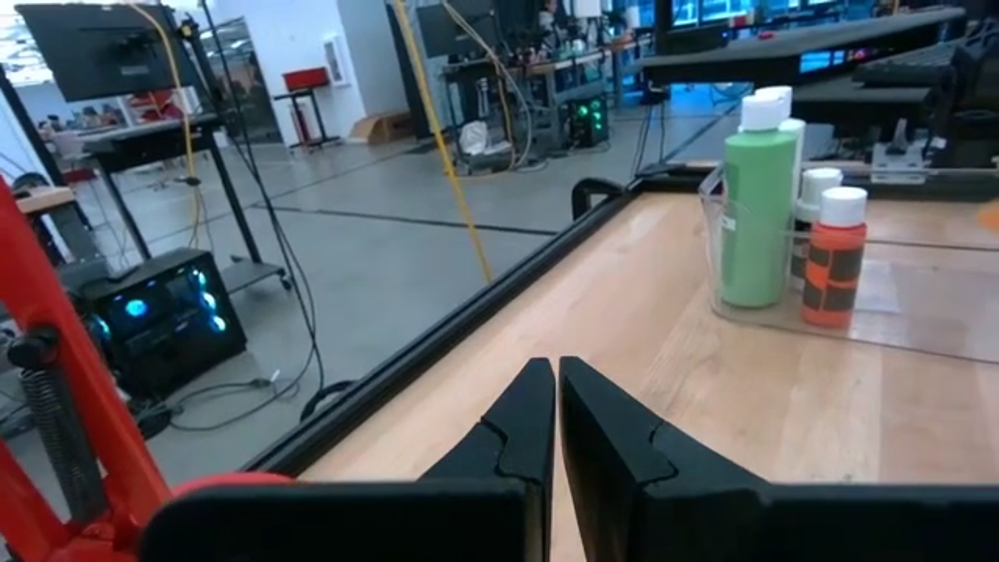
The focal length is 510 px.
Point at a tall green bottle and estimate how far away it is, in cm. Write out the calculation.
Position in the image: (757, 216)
Edges: (752, 307), (764, 95)
Size in pixels = √((764 − 752)² + (307 − 95)²) = 212 px
Physical size ≈ 16.3 cm
Distance = focal length × physical size ÷ size in pixels = 510 × 16.3 ÷ 212 = 39.2 cm
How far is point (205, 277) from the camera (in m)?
2.188
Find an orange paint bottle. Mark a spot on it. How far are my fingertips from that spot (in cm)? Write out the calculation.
Where the fingertips would meet: pixel (550, 375), depth ≈ 11.0 cm
Orange paint bottle: pixel (834, 264), depth ≈ 35.8 cm
Ahead = object depth − fingertip depth = 35.8 − 11.0 = 24.8 cm
Right of the fingertips ≈ 22.6 cm
Down from the fingertips ≈ -3.5 cm
Total distance = √(ahead² + right² + down²) = √(24.8² + 22.6² + (-3.5)²) = 33.7 cm
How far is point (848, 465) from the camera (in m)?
0.275
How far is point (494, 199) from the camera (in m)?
3.845
